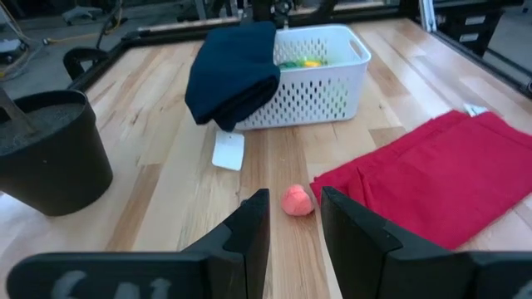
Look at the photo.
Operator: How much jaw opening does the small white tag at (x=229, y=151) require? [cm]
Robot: 3.6 cm
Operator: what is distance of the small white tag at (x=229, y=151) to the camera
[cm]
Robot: 32.5 cm
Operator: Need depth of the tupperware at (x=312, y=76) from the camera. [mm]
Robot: 316 mm
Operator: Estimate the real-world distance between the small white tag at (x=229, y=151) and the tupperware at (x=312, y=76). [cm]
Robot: 13.3 cm
